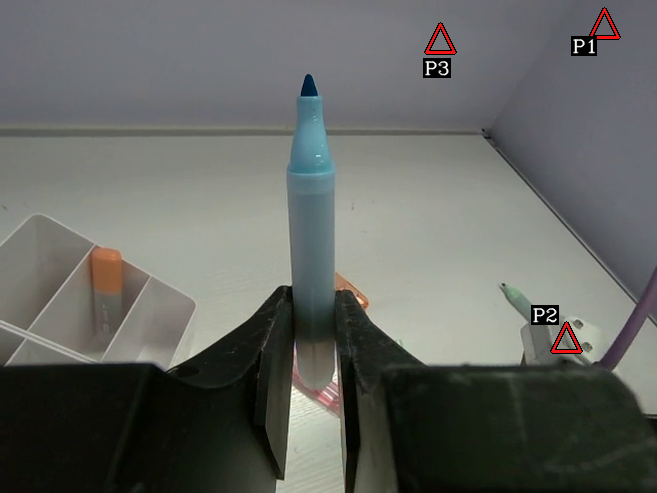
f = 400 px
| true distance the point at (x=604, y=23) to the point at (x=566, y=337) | 32.0 inches. |
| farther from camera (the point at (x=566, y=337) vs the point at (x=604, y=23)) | The point at (x=604, y=23). |
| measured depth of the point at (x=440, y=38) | 29.8 inches. |
